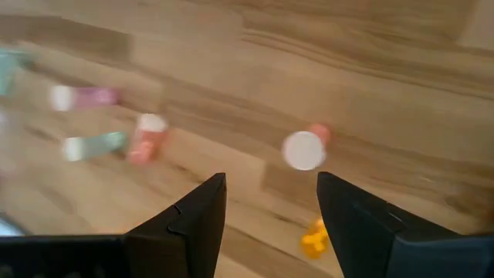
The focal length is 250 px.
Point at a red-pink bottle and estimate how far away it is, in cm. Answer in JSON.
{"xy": [302, 149], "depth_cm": 17.3}
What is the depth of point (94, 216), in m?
0.38
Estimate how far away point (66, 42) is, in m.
0.33
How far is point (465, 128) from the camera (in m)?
0.18
